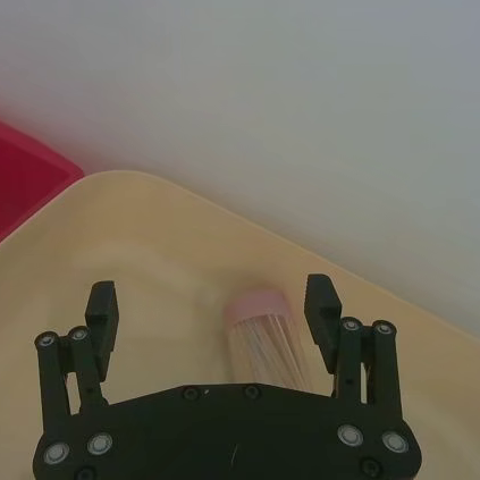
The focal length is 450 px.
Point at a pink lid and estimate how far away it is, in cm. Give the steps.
Pixel: (258, 304)
Edge pixels: (225, 311), (286, 300)
Apparent size = sqrt((286 - 225)**2 + (311 - 300)**2) = 62 px
True size ~ 4.5 cm
Distance from the camera = focal length * true size / apparent size = 450 * 4.5 / 62 = 32.7 cm
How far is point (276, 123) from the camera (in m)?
0.28
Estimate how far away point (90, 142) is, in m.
0.35
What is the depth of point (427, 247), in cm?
28.4
